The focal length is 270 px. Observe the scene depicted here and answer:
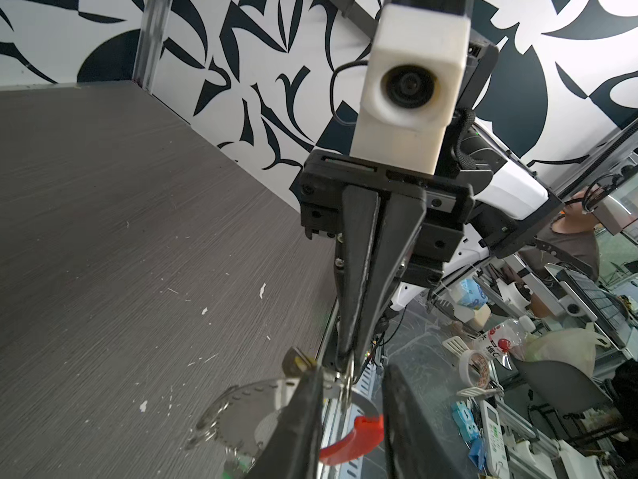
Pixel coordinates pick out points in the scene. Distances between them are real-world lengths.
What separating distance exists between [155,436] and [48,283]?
0.754ft

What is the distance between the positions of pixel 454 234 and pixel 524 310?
133.0 cm

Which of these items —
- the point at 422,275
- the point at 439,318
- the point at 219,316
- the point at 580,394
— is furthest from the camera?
the point at 580,394

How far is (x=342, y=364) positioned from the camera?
111 mm

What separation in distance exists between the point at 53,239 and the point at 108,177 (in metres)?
0.149

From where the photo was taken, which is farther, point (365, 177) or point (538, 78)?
point (538, 78)

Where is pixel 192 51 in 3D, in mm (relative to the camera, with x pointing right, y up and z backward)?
(-322, 455, -719)

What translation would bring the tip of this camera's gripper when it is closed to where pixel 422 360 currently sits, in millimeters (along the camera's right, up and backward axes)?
(252, -237, -562)

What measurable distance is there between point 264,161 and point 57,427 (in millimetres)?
640

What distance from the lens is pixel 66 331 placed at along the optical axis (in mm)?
371

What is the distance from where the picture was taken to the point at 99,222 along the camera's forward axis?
1.554 feet

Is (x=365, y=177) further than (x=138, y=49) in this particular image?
No

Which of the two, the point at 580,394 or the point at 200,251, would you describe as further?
the point at 580,394

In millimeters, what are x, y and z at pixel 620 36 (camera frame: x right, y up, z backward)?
(586, 370, -435)

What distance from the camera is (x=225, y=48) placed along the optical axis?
27.12 inches

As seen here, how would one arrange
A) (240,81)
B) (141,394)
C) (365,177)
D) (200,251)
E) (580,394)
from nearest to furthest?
(365,177)
(141,394)
(200,251)
(240,81)
(580,394)

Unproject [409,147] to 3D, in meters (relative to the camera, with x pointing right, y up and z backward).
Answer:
(0.048, 0.045, -0.134)

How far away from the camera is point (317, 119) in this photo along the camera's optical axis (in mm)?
701

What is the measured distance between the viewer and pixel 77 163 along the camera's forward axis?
519mm

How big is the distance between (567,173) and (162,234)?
0.885 meters

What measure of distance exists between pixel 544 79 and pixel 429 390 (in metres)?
0.692

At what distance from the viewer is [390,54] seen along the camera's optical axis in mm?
80

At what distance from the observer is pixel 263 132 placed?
2.512 feet

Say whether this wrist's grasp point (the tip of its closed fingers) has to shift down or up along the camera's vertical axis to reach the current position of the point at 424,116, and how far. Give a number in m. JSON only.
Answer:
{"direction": "up", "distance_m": 0.092}

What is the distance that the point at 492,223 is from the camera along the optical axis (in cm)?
40.5

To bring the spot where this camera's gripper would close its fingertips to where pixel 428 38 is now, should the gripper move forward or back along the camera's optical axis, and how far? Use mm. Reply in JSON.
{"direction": "back", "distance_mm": 17}

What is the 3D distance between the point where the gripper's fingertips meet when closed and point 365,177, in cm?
9.5
